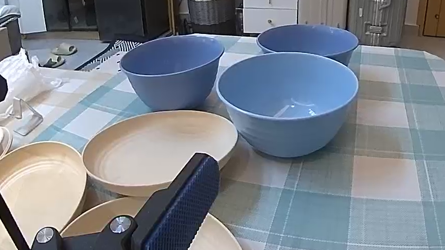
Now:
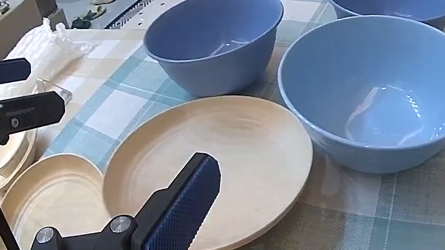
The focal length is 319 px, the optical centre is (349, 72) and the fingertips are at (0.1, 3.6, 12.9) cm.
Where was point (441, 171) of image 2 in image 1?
[338, 161]
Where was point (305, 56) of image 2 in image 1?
[237, 76]
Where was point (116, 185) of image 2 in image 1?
[90, 166]
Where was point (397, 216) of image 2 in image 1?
[301, 188]
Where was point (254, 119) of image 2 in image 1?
[199, 126]
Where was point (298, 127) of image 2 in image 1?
[230, 128]
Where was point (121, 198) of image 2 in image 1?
[94, 171]
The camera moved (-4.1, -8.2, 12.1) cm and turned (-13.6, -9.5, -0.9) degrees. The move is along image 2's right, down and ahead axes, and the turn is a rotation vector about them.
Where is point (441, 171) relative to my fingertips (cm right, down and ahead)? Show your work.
In image 1: (338, 161)
Lens distortion: small
With the camera's turn undone = (338, 161) rotated by (13.6, 9.5, 0.9) degrees = (390, 84)
Shift in y = 84 - 171 = -87 px
Pixels from centre = 84 - 72 = 12 px
Depth = (focal length * move down - pixels from centre * move ahead) / shift = (319 * (-8.2) - 12 * 12.1) / (-87) = (-2615.8 - 145.2) / (-87) = -2761 / (-87) = 31.7 cm
Right of the camera: about 9.8 cm
Down from the camera: about 10.4 cm
From the fingertips = (right, down, depth) - fingertips = (9.8, 10.4, 31.7) - (0.1, 3.6, 12.9) = (9.7, 6.8, 18.8) cm
Would closing now pinch that exact spot? no
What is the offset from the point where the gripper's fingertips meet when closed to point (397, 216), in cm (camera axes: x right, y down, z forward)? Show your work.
In image 1: (301, 188)
Lens distortion: large, but it mostly cancels out here
With the camera's turn undone = (301, 188) rotated by (13.6, 9.5, 0.9) degrees = (355, 106)
Shift in y = 106 - 216 = -110 px
Pixels from centre = 106 - 72 = 34 px
Depth = (focal length * move down - pixels from centre * move ahead) / shift = (319 * (-8.2) - 34 * 12.1) / (-110) = (-2615.8 - 411.4) / (-110) = -3027.2 / (-110) = 27.5 cm
Right of the camera: about 4.5 cm
Down from the camera: about 13.5 cm
From the fingertips = (right, down, depth) - fingertips = (4.5, 13.5, 27.5) - (0.1, 3.6, 12.9) = (4.4, 9.9, 14.6) cm
Would closing now pinch that exact spot? no
